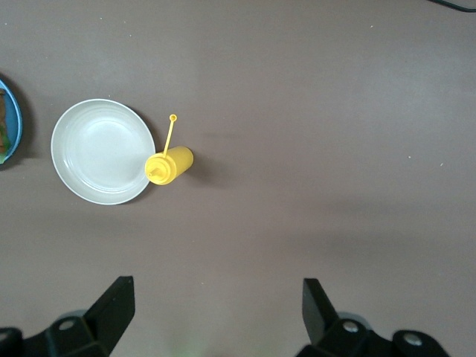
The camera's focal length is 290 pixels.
(1) For a straight-on approach to the yellow squeeze bottle, what lateral and vertical repositioning does the gripper need first?
Solution: left: 3.6 inches, up: 2.0 inches
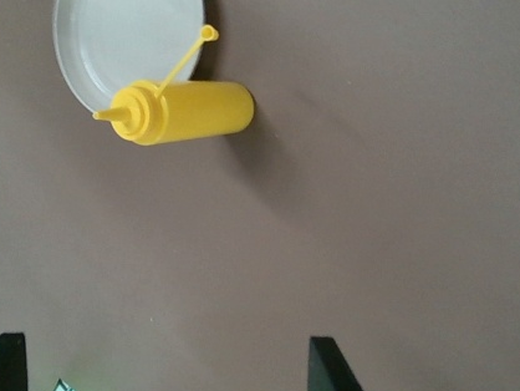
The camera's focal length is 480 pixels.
(2) For a straight-on approach to the yellow squeeze bottle, what lateral and vertical repositioning does the gripper need first?
Solution: left: 1.0 inches, up: 3.2 inches
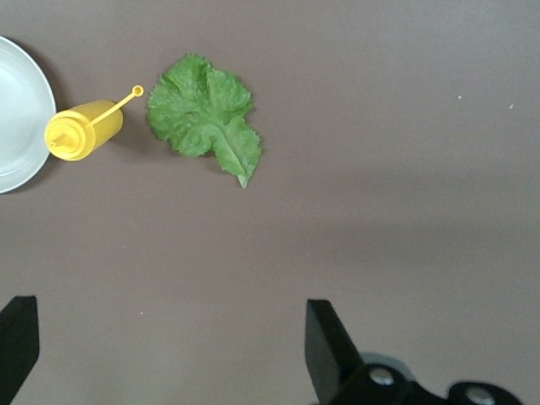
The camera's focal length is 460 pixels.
(3) For a straight-on approach to the lettuce leaf, what lateral and vertical repositioning does the gripper need first?
Solution: right: 0.2 inches, up: 2.5 inches
